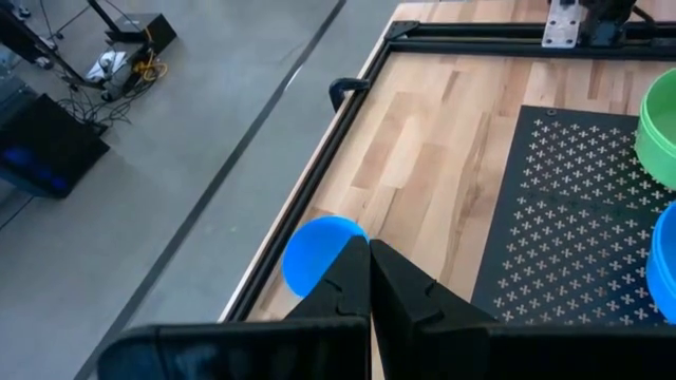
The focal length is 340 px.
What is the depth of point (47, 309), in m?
1.71
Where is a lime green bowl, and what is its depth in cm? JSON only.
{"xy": [656, 136], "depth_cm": 24.9}
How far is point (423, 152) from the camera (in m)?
0.55
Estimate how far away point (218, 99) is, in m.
2.33
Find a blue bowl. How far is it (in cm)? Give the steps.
Pixel: (318, 242)
Edges: (285, 279), (348, 219)
Size in the image = √((348 − 285)² + (279 − 219)²) = 87 px
True size ≈ 11.5 cm
Distance from the camera = focal length × true size ÷ size in the image = 340 × 11.5 ÷ 87 = 44.9 cm
